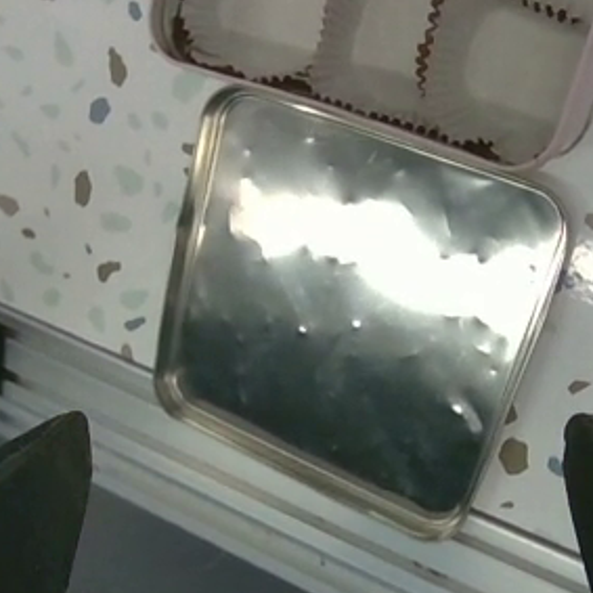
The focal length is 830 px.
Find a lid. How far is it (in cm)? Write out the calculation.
Location: (361, 290)
Opposite edges: (176, 254), (520, 374)
Size in the image = √((520 − 176)² + (374 − 254)²) = 364 px
Physical size ≈ 18.9 cm
Distance = focal length × physical size / size in the image = 830 × 18.9 / 364 = 43.1 cm
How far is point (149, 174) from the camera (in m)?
0.439
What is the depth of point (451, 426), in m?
0.397
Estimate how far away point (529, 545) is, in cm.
39.9
